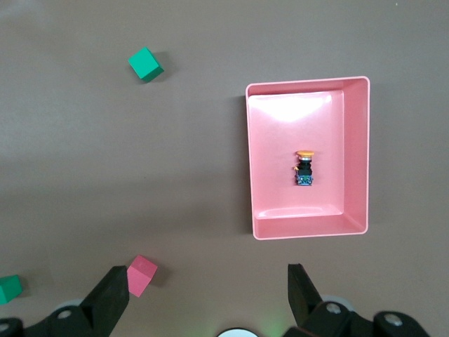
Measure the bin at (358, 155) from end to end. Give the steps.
Real size ≈ 32.8 cm
Opposite edges: (307, 81), (315, 235)
Apparent size = √((315 − 307)² + (235 − 81)²) = 154 px
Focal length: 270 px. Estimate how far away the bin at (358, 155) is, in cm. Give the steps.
Depth = focal length × real size / apparent size = 270 × 32.8 / 154 = 57.5 cm
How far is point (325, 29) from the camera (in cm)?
59.9
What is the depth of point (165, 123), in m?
0.641
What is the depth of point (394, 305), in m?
0.702
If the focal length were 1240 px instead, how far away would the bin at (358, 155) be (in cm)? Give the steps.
Depth = focal length × real size / apparent size = 1240 × 32.8 / 154 = 264.1 cm
